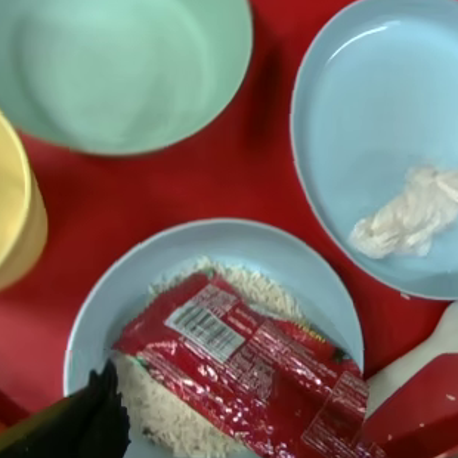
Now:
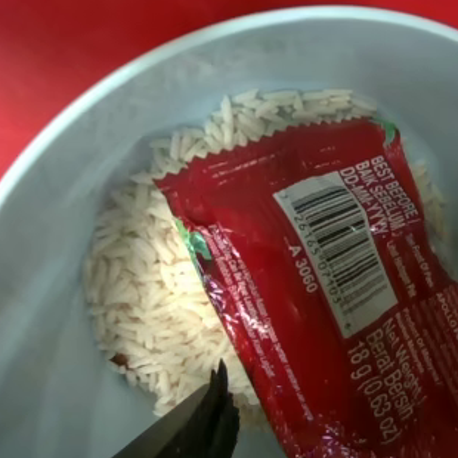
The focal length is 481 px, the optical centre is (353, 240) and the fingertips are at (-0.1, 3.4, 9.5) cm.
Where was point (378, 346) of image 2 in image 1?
[240, 360]
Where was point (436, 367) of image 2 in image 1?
[278, 357]
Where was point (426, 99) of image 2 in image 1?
[235, 245]
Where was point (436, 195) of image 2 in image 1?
[273, 283]
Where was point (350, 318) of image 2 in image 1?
[222, 353]
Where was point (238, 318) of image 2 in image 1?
[173, 382]
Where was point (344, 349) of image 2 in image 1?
[225, 368]
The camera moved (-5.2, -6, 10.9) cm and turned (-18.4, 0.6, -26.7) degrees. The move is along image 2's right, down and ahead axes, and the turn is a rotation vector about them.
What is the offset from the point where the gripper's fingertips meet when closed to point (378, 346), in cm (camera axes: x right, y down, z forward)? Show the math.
Same point in image 1: (240, 360)
Lens distortion: small
Without the rotation = (240, 360) rotated by (18.4, -0.6, 26.7) degrees = (230, 145)
Shift in y = 145 - 346 = -201 px
Pixels from centre = 145 - 240 = -95 px
Depth = (focal length · move down - pixels from centre · move ahead) / shift = (481 · (-6) - (-95) · 10.9) / (-201) = (-2886 - (-1035.5)) / (-201) = -1850.5 / (-201) = 9.2 cm
Right of the camera = (x - centre x) · depth / focal length = (378 - 353) · 9.2 / 481 = 0.5 cm
Down from the camera = (y - centre y) · depth / focal length = (346 - 240) · 9.2 / 481 = 2.0 cm
Offset = (right, down, depth) - fingertips = (0.5, 2.0, 9.2) - (-0.1, 3.4, 9.5) = (0.6, -1.4, -0.3) cm
Between the fingers? maybe
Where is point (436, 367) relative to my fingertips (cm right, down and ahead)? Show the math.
Same point in image 1: (278, 357)
Lens distortion: small
Without the rotation = (278, 357) rotated by (18.4, -0.6, 26.7) degrees = (265, 159)
Shift in y = 159 - 367 = -208 px
Pixels from centre = 159 - 240 = -81 px
Depth = (focal length · move down - pixels from centre · move ahead) / shift = (481 · (-6) - (-81) · 10.9) / (-208) = (-2886 - (-882.9)) / (-208) = -2003.1 / (-208) = 9.6 cm
Right of the camera = (x - centre x) · depth / focal length = (436 - 353) · 9.6 / 481 = 1.7 cm
Down from the camera = (y - centre y) · depth / focal length = (367 - 240) · 9.6 / 481 = 2.5 cm
Offset = (right, down, depth) - fingertips = (1.7, 2.5, 9.6) - (-0.1, 3.4, 9.5) = (1.8, -0.9, 0.1) cm
Between the fingers? yes
